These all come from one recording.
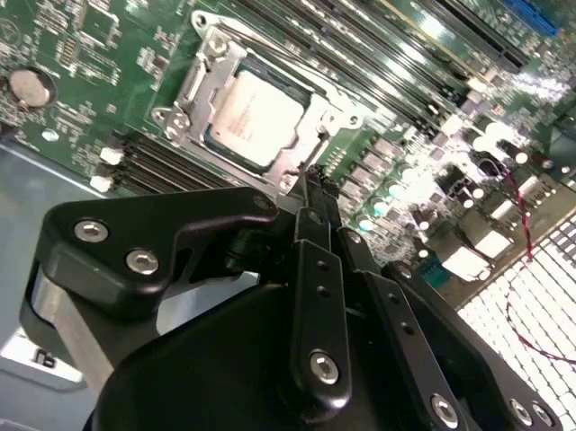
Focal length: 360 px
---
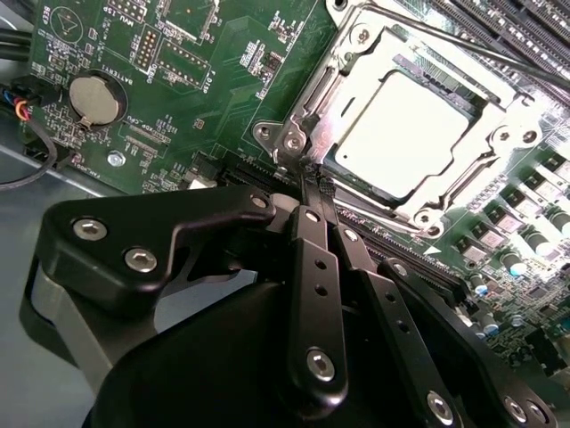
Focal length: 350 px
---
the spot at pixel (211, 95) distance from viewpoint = 14.4 cm.
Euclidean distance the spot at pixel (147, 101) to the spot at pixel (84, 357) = 11.2 cm.
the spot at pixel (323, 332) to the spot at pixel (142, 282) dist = 3.7 cm.
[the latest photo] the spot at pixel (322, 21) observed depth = 12.7 cm.
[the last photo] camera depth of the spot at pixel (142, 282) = 6.6 cm.
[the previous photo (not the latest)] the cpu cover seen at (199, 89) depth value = 18.8 cm.
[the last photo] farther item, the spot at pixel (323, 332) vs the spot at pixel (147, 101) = The spot at pixel (147, 101).
